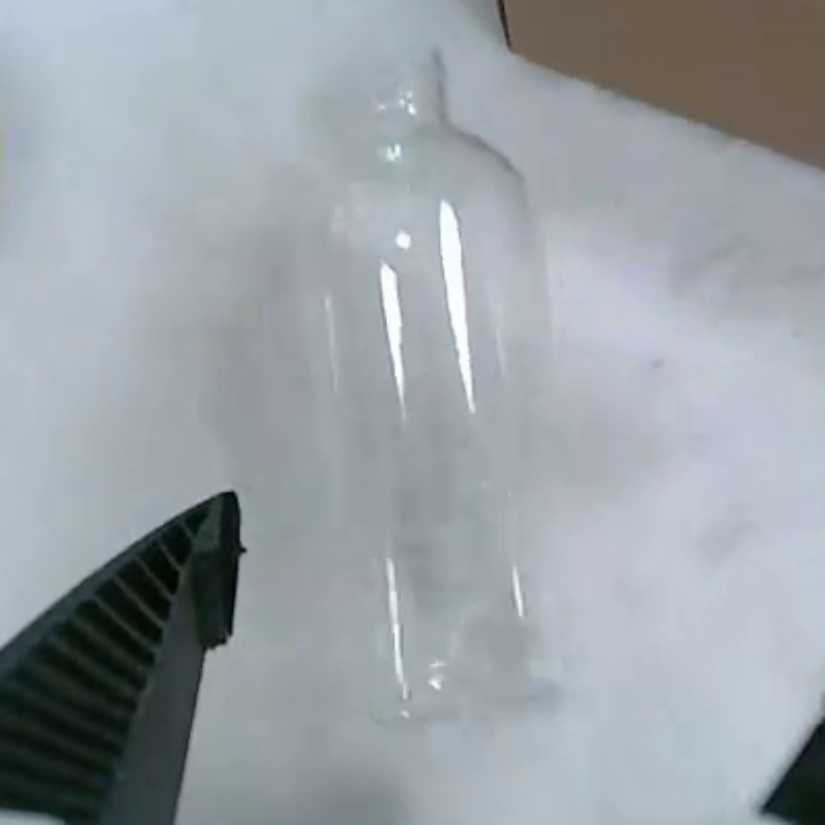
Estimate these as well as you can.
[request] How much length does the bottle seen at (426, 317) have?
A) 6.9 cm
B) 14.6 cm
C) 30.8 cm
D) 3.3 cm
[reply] B
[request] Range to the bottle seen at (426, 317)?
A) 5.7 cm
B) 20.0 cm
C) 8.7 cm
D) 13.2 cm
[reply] B
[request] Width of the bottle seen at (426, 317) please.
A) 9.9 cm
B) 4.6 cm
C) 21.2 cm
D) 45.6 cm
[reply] B
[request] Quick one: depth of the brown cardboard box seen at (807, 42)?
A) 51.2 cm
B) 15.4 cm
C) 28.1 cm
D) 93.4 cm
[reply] B
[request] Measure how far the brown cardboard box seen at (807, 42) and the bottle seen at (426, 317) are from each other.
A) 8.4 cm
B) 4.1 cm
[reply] A
